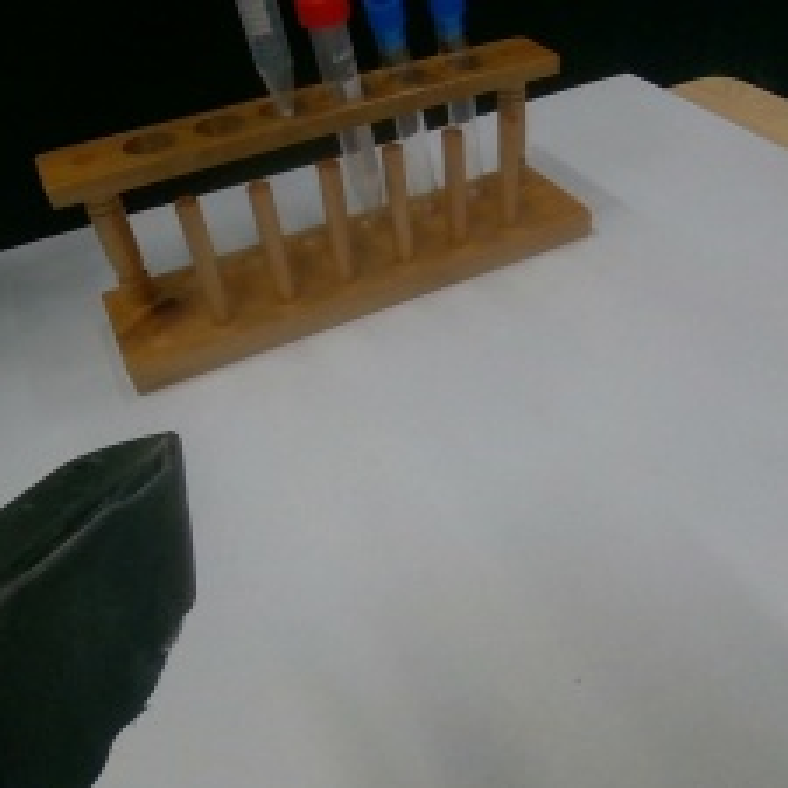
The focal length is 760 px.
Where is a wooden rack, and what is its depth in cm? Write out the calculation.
Position in the image: (197, 316)
Edge pixels: (113, 267), (524, 164)
Apparent size = sqrt((524 - 113)^2 + (267 - 164)^2) = 424 px
True size ≈ 20.0 cm
Distance = focal length * true size / apparent size = 760 * 20.0 / 424 = 35.8 cm
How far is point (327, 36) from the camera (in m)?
0.31
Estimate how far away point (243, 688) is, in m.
0.23
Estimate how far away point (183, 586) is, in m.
0.08
